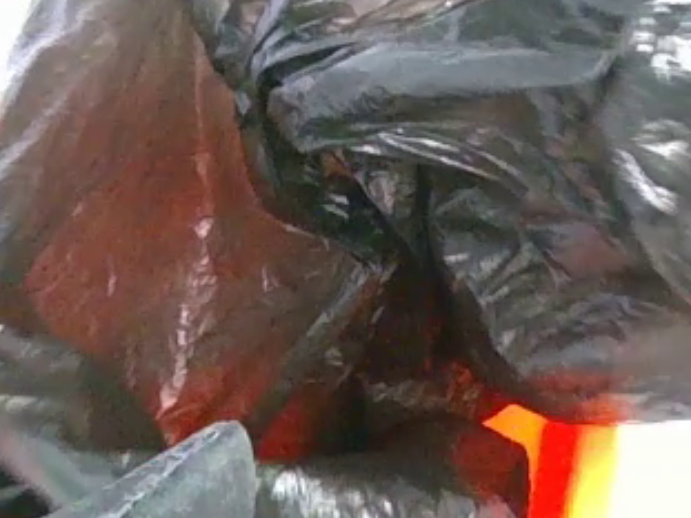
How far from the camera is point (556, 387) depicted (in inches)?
10.56

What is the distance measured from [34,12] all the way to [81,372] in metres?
0.109

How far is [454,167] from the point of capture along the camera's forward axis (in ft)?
0.802

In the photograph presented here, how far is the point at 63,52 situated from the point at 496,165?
11.4cm

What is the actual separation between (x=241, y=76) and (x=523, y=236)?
8.7 cm

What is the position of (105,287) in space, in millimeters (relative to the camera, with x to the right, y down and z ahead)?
(-57, 8, 246)

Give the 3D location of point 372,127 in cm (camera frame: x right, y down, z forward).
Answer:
(0.8, -3.2, 24.4)

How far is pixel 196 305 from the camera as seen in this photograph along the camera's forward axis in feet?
0.892

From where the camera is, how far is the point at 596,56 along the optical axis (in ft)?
0.676

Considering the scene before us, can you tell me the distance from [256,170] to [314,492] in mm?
97

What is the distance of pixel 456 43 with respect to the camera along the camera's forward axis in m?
0.223

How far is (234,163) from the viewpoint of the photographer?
0.921 feet

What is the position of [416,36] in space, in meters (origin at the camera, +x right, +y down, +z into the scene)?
(0.018, -0.052, 0.229)

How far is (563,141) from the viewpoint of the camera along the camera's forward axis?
219 millimetres

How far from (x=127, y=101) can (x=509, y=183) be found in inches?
4.03

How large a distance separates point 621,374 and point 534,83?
0.290 feet

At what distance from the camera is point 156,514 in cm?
11.3

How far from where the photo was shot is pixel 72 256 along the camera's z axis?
0.249 m
